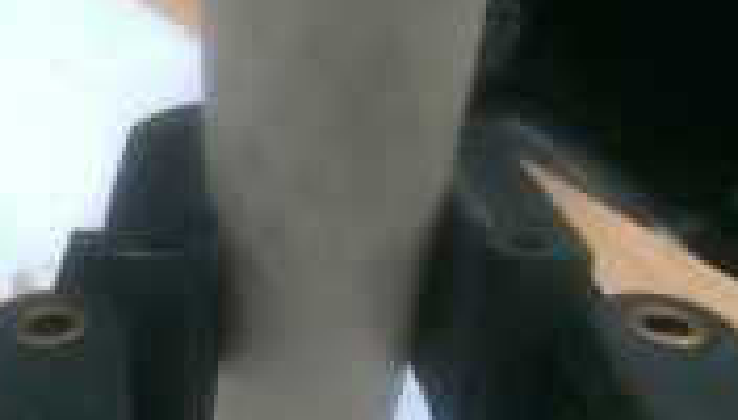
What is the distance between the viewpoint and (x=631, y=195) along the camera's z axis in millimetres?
1829

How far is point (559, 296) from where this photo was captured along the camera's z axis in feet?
0.262

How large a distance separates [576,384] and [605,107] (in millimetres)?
1893

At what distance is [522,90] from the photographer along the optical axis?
200.9 centimetres

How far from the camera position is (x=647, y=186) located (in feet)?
6.017

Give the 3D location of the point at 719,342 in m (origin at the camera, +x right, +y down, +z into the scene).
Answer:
(0.026, 0.010, 0.075)

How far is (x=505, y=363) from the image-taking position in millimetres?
81

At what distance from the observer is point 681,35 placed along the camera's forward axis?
1.733 meters

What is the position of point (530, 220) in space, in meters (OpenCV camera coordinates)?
(0.014, 0.001, 0.084)

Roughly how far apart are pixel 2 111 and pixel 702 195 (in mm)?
1585

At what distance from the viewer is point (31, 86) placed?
14.65 inches

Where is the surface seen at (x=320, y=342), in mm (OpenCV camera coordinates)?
(-5, 13, 89)

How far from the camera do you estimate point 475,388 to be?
83mm

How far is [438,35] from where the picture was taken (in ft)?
0.239

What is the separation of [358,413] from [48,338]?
0.040 m

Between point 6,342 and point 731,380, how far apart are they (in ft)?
0.174

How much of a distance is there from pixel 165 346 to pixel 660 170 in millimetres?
1827
